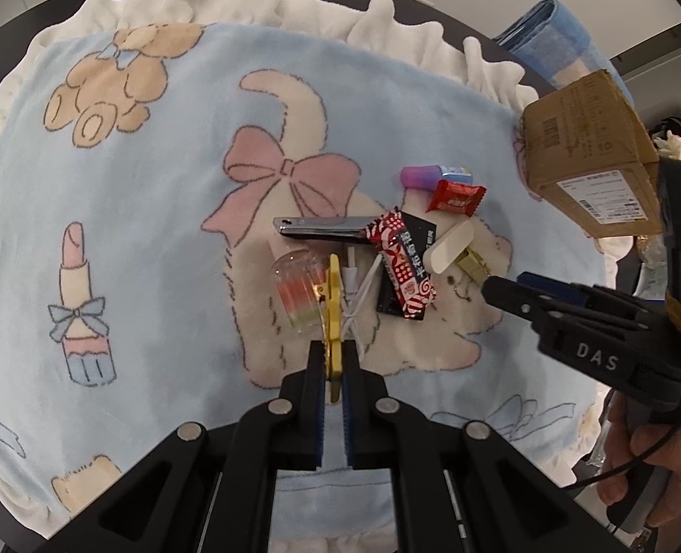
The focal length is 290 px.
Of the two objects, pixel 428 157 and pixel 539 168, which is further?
pixel 539 168

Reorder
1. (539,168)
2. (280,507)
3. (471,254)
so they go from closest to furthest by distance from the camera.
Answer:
(280,507) → (471,254) → (539,168)

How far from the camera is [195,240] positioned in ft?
0.47

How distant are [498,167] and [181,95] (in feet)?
0.84

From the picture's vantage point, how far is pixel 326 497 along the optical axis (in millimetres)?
151

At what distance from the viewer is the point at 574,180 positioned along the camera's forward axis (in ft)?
0.61

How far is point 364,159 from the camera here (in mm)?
178

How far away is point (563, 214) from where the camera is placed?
253 millimetres

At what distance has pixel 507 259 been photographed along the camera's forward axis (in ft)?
0.70

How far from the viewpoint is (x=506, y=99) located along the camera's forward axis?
23.3 centimetres

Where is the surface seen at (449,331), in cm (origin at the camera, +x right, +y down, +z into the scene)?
(7.6, 3.8, 19.0)

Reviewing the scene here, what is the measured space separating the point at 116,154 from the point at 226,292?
111 millimetres

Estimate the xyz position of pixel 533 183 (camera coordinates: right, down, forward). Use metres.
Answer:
(0.188, -0.089, 0.228)

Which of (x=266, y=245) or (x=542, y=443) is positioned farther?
(x=542, y=443)

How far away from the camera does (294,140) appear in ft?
0.54

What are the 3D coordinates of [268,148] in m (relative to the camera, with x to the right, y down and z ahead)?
(-0.043, -0.076, 0.158)

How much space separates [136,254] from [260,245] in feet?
0.23

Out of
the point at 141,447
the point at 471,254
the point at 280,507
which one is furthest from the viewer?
the point at 471,254

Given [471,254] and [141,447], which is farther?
[471,254]

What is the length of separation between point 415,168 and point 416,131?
3.9cm

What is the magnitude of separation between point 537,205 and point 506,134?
0.08 meters

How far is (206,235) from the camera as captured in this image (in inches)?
5.68

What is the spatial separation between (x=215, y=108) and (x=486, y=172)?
0.21 metres
